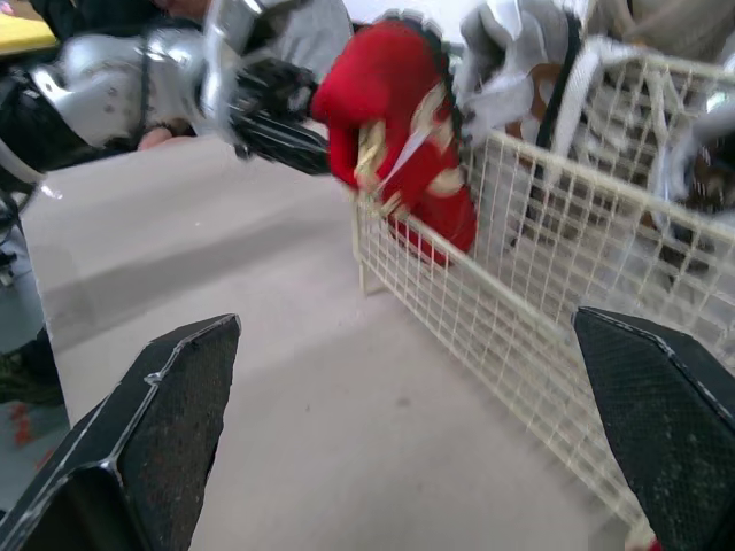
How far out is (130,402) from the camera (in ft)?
0.21

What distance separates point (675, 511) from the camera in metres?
0.07

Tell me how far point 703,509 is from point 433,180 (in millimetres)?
193

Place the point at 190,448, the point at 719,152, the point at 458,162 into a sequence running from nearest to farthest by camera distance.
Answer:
the point at 190,448 → the point at 719,152 → the point at 458,162

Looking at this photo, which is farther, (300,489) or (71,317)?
(71,317)

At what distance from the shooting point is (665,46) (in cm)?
23.3

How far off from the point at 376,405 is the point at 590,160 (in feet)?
0.66

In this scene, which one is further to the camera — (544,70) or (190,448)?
(544,70)

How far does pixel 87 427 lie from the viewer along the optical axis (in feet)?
0.20

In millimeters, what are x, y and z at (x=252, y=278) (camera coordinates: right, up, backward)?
(-95, 1, -379)

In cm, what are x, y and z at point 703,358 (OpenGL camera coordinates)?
(5.3, -1.2, -6.9)

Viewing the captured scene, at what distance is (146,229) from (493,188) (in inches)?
13.74

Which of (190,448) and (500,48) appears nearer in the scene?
(190,448)

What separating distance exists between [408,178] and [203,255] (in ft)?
0.83

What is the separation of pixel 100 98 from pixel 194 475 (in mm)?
320

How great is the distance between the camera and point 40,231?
18.54 inches

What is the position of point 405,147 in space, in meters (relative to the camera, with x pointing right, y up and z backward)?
(0.019, 0.064, -0.218)

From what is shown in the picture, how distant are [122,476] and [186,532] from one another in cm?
2.2

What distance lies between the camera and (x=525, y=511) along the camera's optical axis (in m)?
0.22

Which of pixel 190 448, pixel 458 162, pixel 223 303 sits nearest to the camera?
pixel 190 448

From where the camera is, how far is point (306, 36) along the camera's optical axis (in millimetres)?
817

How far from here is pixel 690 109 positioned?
230mm

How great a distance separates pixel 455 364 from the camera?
29.6 centimetres
